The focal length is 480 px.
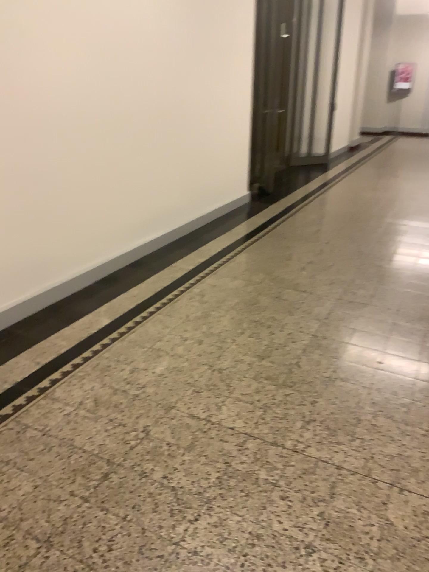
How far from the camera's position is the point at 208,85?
4438 mm

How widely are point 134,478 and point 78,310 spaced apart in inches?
61.1

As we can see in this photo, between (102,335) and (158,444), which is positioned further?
(102,335)

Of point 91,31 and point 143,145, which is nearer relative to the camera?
point 91,31

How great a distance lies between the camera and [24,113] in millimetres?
2760

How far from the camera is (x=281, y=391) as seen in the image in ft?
7.77

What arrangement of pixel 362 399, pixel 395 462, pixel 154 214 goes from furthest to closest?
1. pixel 154 214
2. pixel 362 399
3. pixel 395 462

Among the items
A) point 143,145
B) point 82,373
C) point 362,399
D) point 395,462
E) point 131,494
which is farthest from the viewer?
point 143,145

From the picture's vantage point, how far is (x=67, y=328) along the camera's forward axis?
2.94 meters

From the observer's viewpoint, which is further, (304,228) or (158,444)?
(304,228)

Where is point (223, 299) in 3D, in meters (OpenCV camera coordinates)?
(0.07, 0.14, 3.35)

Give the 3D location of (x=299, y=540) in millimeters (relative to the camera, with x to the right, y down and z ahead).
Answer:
(288, 876, 1603)

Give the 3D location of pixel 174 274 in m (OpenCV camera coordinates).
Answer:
(-0.31, -0.04, 3.76)

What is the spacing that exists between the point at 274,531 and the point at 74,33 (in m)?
2.93

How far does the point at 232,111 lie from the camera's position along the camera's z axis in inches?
195

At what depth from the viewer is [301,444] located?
202cm

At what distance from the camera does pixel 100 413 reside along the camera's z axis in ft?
7.23

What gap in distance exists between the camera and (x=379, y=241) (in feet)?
14.9

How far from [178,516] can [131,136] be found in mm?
2790

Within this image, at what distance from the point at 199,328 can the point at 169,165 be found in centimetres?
180

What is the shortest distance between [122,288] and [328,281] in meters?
1.55

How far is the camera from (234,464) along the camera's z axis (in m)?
1.91

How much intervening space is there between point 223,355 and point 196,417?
55 centimetres
